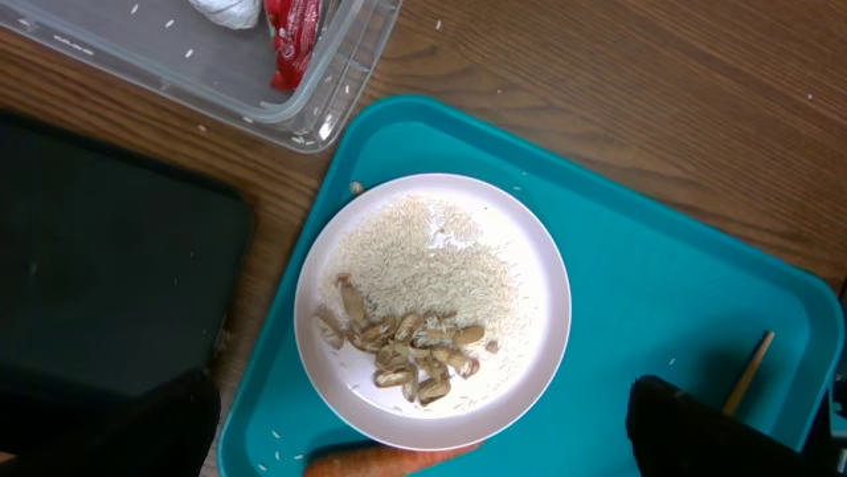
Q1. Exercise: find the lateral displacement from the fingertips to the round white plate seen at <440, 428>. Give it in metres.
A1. 0.011 to the right

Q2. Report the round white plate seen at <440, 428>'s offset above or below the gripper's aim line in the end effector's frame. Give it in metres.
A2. 0.177 down

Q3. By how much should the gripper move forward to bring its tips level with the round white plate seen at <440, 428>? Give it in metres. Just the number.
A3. 0.139

